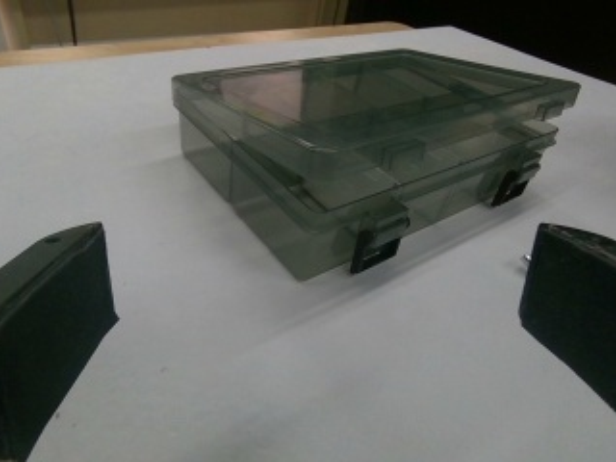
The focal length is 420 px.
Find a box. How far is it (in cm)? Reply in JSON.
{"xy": [364, 153], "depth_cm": 17.1}
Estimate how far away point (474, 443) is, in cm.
14.4
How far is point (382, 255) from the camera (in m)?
0.197
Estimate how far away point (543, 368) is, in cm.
17.1
